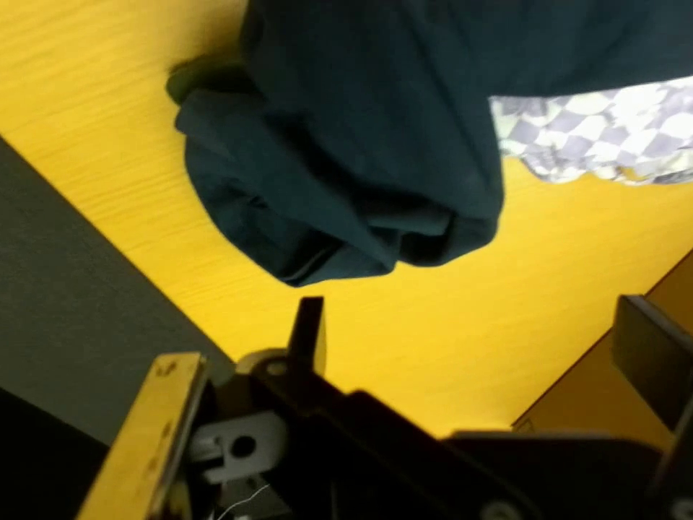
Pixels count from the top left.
Input: Give me the direct distance from the table seen at <544, 253> to the spot at pixel <280, 73>.
Options: 28.9 cm | 105.0 cm | 55.1 cm
Output: 28.9 cm
Input: Can you tell how far the spot at pixel <166, 105> is from the camera?
Options: 14.7 cm | 31.9 cm
Output: 31.9 cm
Input: camera to the table seen at <544, 253> distance pls
Options: 43.7 cm | 24.2 cm
Output: 43.7 cm
Input: How far away does the spot at pixel <232, 167> sit from the point where this was shot?
Options: 16.6 cm | 30.5 cm | 9.0 cm
Output: 30.5 cm
Input: What distance separates the spot at pixel <280, 73> from the camera?
Options: 24.0 cm | 49.5 cm
Output: 24.0 cm
Input: What's the spatial distance between the spot at pixel <232, 167> and the spot at pixel <11, 214>?
Options: 129.9 cm | 92.7 cm
Output: 129.9 cm
Input: In this image, is the spot at pixel <66, 91> over 20 cm away from the camera?
Options: Yes | No
Output: Yes
